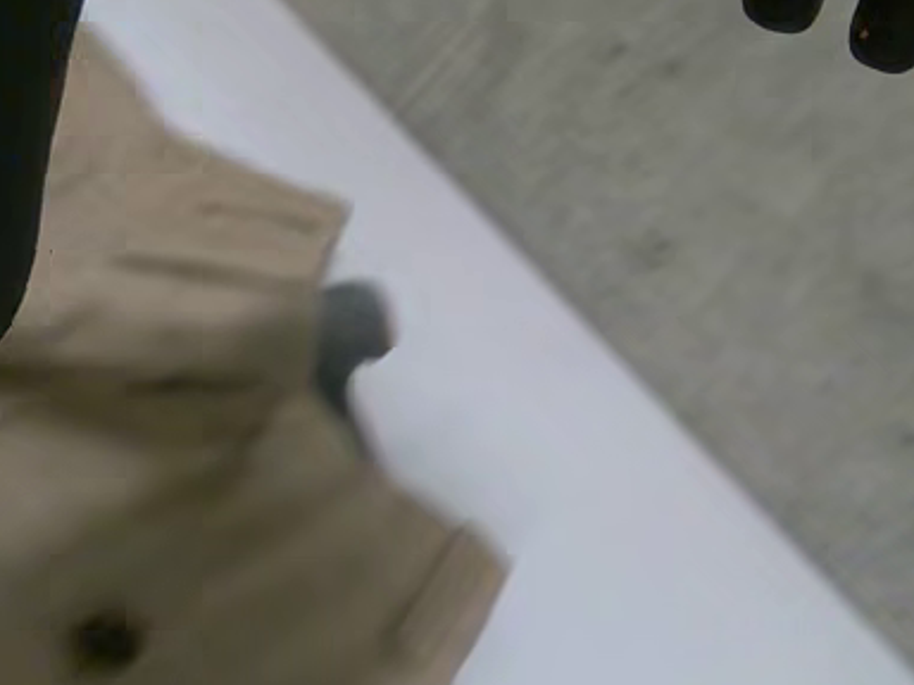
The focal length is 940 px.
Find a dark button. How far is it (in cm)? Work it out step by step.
Pixel: (105, 638)
Endpoints: (105, 612), (105, 671)
Span in the image = 671 - 612 = 59 px
Physical span: about 1.6 cm
Distance from the camera = focal length * physical span / span in the image = 940 * 1.6 / 59 = 25.5 cm
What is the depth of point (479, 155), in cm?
67.9
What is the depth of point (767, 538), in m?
0.608
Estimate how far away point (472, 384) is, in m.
0.491
